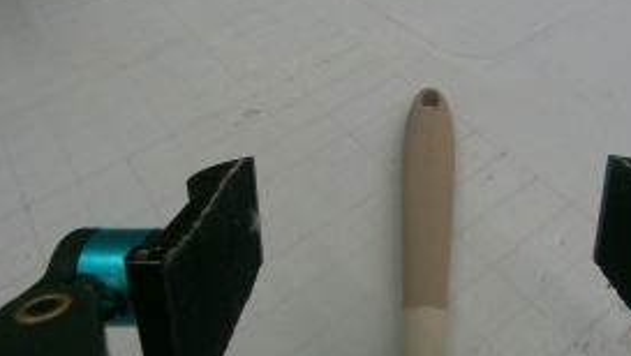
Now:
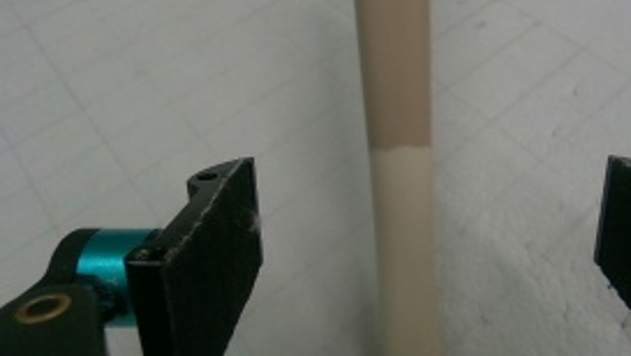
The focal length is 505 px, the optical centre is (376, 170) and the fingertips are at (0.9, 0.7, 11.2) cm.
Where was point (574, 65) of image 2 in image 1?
[563, 218]
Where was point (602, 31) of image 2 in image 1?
[588, 187]
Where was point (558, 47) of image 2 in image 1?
[550, 201]
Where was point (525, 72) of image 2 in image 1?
[523, 222]
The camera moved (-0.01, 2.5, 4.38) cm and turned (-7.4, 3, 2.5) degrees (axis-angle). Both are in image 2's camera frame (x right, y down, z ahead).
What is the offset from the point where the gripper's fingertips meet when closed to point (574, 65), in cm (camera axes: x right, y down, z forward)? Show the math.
In image 1: (563, 218)
Lens distortion: small
With the camera's turn undone = (563, 218) rotated by (7.4, -3, -2.5) degrees = (533, 145)
Disparity in y = 145 - 65 = 80 px
Pixels from centre = 145 - 170 = -25 px
Depth = (focal length · move down - pixels from centre · move ahead) / disparity = (505 · 2.5 - (-25) · 4.38) / 80 = (1262.5 - (-109.5)) / 80 = 1372 / 80 = 17.1 cm
Right of the camera = (x - centre x) · depth / focal length = (574 - 376) · 17.1 / 505 = 6.7 cm
Down from the camera = (y - centre y) · depth / focal length = (65 - 170) · 17.1 / 505 = -3.6 cm
Offset = (right, down, depth) - fingertips = (6.7, -3.6, 17.1) - (0.9, 0.7, 11.2) = (5.8, -4.3, 5.9) cm
If I closed now, would that point be between the fingertips? no
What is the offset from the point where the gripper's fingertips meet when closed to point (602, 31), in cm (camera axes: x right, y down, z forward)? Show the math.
In image 1: (588, 187)
Lens distortion: small
With the camera's turn undone = (588, 187) rotated by (7.4, -3, -2.5) degrees = (558, 113)
Disparity in y = 113 - 31 = 82 px
Pixels from centre = 113 - 170 = -57 px
Depth = (focal length · move down - pixels from centre · move ahead) / disparity = (505 · 2.5 - (-57) · 4.38) / 82 = (1262.5 - (-249.66)) / 82 = 1512.16 / 82 = 18.4 cm
Right of the camera = (x - centre x) · depth / focal length = (602 - 376) · 18.4 / 505 = 8.2 cm
Down from the camera = (y - centre y) · depth / focal length = (31 - 170) · 18.4 / 505 = -5.1 cm
Offset = (right, down, depth) - fingertips = (8.2, -5.1, 18.4) - (0.9, 0.7, 11.2) = (7.3, -5.8, 7.2) cm
If I closed now, would that point be between the fingertips? no
